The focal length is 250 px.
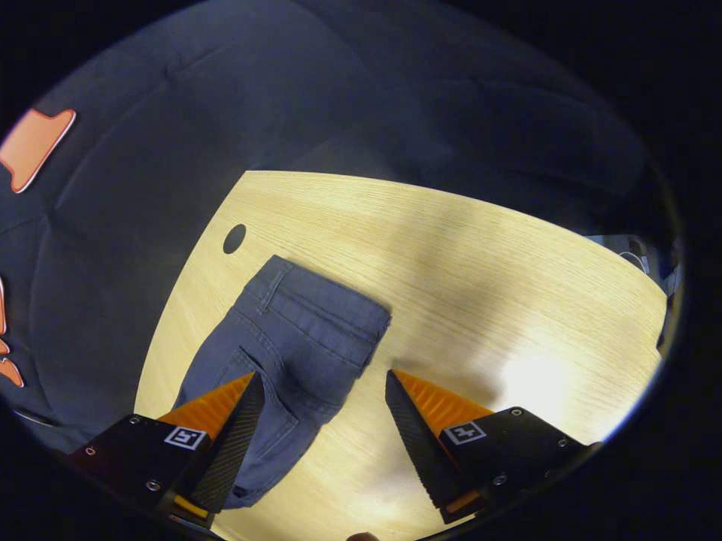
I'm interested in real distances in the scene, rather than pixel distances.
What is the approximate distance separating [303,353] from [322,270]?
9.4 centimetres

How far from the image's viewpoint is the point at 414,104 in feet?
1.262

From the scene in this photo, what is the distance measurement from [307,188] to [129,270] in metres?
0.357

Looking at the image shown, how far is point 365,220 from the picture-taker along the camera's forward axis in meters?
0.240

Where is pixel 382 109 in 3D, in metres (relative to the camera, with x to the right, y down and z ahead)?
(0.066, -0.385, 0.403)

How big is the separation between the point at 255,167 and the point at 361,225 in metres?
0.361

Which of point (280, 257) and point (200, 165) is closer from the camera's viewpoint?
point (280, 257)

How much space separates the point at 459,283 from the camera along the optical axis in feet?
0.581

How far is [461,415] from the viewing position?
3.25 inches

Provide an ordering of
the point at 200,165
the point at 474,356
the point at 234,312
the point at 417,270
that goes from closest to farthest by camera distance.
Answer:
the point at 474,356 → the point at 417,270 → the point at 234,312 → the point at 200,165

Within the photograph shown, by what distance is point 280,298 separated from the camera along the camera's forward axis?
0.227 m

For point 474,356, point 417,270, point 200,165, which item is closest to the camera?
point 474,356

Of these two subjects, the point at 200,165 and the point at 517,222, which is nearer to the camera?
the point at 517,222

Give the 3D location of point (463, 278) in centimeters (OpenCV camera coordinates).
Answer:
(8.1, 0.6, 17.7)

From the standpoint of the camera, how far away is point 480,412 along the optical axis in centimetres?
8.2

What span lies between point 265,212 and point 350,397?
296 millimetres

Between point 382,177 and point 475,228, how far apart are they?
1.487 feet

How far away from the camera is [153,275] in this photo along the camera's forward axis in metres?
0.329

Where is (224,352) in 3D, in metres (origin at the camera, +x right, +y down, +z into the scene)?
(-0.151, 0.107, 0.226)

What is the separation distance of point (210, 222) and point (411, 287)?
417mm

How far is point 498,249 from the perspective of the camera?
173mm

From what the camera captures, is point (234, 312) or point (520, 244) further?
point (234, 312)

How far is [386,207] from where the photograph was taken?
0.774 feet
